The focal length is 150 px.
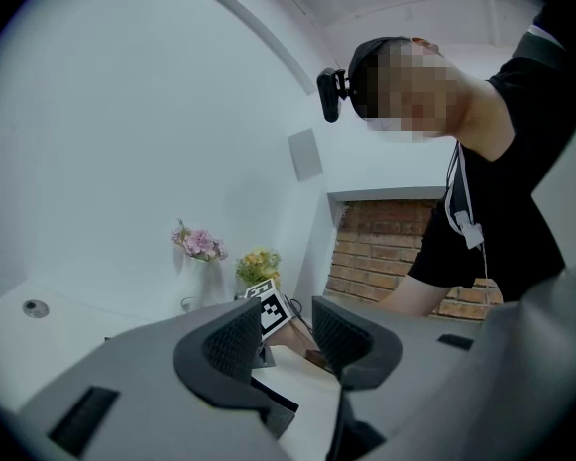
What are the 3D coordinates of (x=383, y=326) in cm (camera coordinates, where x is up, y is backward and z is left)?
(-4.4, -5.4, -4.3)

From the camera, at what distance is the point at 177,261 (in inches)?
13.41

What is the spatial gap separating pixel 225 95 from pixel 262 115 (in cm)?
17.9

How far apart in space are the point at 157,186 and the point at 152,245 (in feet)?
0.490

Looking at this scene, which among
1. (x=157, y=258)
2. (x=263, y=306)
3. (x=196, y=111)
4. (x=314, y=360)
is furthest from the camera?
(x=314, y=360)

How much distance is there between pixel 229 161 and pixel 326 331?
0.533 metres

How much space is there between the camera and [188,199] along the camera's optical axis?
14.55 inches

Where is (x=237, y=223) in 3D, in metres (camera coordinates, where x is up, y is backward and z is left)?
(0.024, -0.503, 0.175)

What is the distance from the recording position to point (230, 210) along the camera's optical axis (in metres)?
0.479

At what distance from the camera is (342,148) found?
2.308ft

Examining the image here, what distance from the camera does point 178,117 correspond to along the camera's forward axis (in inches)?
12.38

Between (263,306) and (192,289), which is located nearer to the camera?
(263,306)

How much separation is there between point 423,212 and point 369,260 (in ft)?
1.034

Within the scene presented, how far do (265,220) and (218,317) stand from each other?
53.8 cm

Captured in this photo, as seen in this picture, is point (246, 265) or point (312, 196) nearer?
point (246, 265)

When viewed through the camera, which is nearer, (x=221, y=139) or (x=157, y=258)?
(x=157, y=258)

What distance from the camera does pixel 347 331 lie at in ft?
0.205

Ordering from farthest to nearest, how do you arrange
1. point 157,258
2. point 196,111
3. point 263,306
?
point 196,111 → point 157,258 → point 263,306

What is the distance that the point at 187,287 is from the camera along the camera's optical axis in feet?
1.067

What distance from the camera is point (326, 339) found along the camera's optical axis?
79 millimetres

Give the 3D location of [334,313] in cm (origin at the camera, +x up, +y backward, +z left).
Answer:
(-4.5, -7.3, -2.5)

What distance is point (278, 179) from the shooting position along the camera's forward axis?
2.087 ft

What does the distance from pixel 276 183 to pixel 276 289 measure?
0.495m
